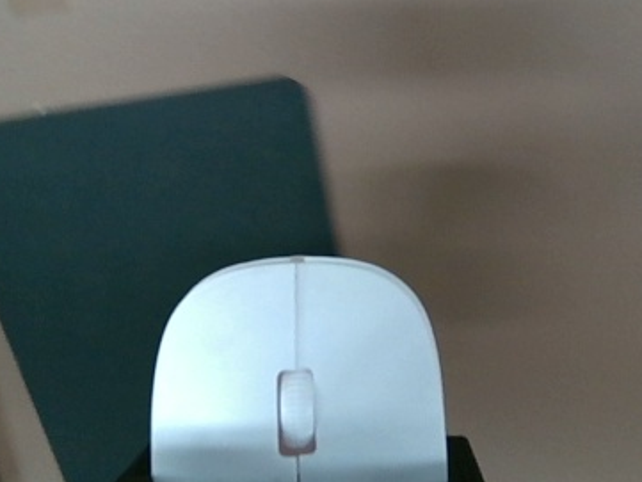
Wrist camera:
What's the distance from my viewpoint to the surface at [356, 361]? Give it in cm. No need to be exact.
14 cm
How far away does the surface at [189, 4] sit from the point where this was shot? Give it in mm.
251 mm
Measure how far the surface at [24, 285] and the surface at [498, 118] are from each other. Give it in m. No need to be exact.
0.22 m
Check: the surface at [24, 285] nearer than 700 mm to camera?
yes
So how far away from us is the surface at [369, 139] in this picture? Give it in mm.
262 mm
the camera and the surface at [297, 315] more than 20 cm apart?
no
